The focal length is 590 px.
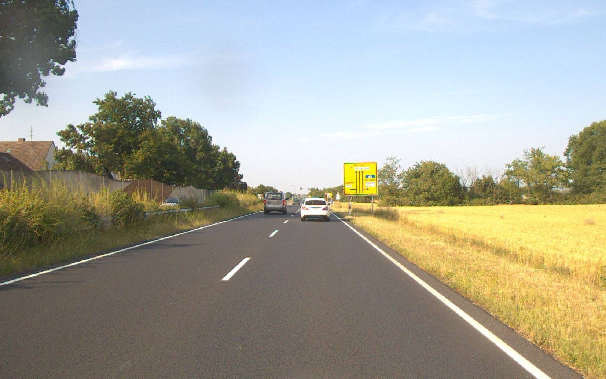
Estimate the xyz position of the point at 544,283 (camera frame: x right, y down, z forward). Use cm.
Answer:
(444, 165, 1069)

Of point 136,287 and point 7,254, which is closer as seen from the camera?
point 136,287

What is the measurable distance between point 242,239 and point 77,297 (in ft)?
40.8

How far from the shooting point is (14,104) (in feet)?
140

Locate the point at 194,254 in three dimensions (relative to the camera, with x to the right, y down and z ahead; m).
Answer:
(-2.88, 1.64, 15.81)

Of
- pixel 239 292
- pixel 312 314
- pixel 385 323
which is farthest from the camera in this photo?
pixel 239 292

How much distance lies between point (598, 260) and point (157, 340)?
13.2m

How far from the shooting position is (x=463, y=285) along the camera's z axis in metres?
10.2

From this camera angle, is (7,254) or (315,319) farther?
(7,254)

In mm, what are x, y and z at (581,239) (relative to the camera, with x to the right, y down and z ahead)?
(11315, 1913, 23656)

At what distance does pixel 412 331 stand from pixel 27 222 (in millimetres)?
11239

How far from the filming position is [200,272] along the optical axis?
1199 centimetres

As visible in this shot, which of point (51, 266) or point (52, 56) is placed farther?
point (52, 56)

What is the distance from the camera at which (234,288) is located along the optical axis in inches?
393

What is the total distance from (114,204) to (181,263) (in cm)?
1041

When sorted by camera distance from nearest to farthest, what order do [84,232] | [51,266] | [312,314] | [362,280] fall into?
1. [312,314]
2. [362,280]
3. [51,266]
4. [84,232]

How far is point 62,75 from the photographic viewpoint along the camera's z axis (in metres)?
40.2

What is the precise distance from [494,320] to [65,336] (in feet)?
16.7

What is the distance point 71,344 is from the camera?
6146mm

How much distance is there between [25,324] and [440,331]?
4967mm

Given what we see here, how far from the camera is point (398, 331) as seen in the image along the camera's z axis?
6.82 metres

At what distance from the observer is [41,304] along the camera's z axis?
333 inches

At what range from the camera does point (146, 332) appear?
6.82 m
